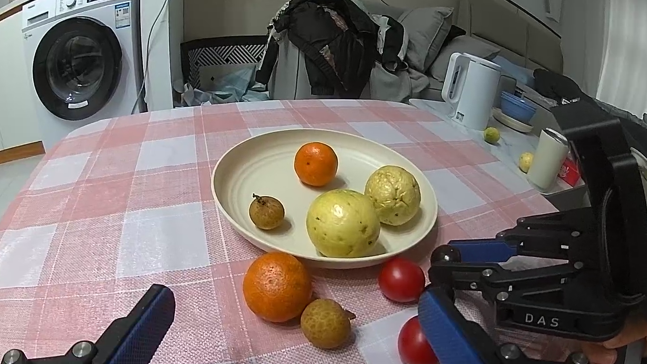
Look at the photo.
Question: To bring the longan at pixel x=266, y=212 to the kettle at pixel x=469, y=88, should the robot move it toward the left or the right side of the image?
1: left
2: right
Answer: 2

Question: Which side is the longan at pixel x=266, y=212 on compared to the cloth at pixel x=113, y=199 in the image, right or left?
1: left
2: right
Answer: 2

Question: In the image, to move the kettle at pixel x=469, y=88 to the cloth at pixel x=113, y=199, is the direction down or up?
1: down
2: up
Answer: 1

Question: Looking at the longan at pixel x=266, y=212, would the kettle at pixel x=469, y=88 have to come closer to the camera or go farther from it to end up there?
1: closer
2: farther
Answer: 1

Question: From this view, does the longan at pixel x=266, y=212 appear narrower than 0.01 m?
1: Yes
2: No
Answer: 2

